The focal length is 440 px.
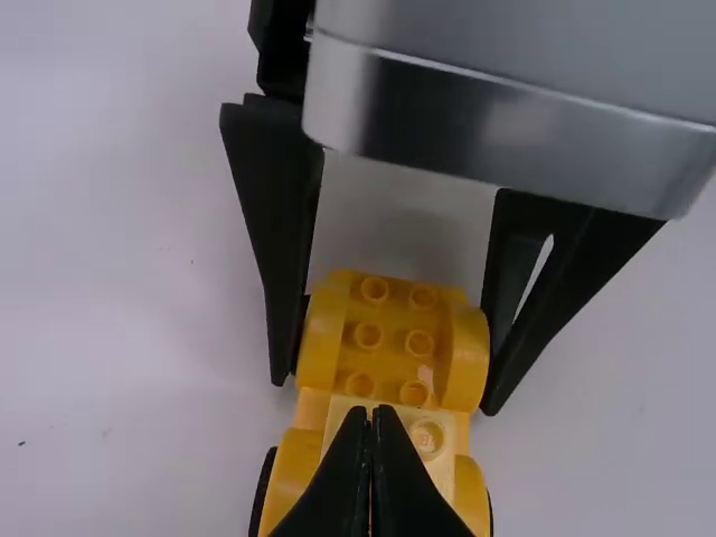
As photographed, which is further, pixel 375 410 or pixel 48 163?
pixel 48 163

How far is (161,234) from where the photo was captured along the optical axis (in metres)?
0.17

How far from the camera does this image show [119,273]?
6.26 inches

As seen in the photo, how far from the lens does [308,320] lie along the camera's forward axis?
0.13m

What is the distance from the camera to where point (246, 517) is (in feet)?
0.42

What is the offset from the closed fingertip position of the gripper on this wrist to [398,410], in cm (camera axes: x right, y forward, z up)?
(0.8, 1.8, -0.1)

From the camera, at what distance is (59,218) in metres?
0.17

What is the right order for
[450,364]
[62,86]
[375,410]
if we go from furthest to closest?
[62,86] → [450,364] → [375,410]

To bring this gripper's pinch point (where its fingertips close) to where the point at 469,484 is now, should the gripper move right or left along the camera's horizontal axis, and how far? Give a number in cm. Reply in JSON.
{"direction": "right", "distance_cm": 2.5}

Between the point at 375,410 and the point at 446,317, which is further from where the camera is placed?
the point at 446,317

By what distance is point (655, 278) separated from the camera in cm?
18.9

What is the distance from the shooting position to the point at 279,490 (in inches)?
4.11

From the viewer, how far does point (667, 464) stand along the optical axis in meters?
0.15

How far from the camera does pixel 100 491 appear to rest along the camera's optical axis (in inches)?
4.93

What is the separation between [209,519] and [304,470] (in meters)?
0.04

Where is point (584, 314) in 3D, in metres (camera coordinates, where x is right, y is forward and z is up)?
(0.088, 0.176, -0.017)

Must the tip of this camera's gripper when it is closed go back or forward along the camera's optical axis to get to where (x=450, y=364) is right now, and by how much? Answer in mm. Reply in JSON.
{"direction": "forward", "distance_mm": 32}

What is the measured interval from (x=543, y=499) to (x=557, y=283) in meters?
0.08

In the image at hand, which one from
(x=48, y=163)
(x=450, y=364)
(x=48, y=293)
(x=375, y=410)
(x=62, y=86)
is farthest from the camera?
(x=62, y=86)

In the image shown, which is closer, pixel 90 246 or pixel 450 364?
pixel 450 364

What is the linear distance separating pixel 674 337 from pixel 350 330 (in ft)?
0.45

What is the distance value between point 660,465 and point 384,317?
0.11 m

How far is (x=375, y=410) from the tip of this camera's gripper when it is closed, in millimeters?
6

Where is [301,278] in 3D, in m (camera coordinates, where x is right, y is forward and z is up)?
(-0.017, 0.112, -0.001)

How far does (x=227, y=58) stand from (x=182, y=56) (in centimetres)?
2.2

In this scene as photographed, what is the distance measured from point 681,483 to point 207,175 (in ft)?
0.70

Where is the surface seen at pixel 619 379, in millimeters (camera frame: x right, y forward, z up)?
(95, 163, -40)
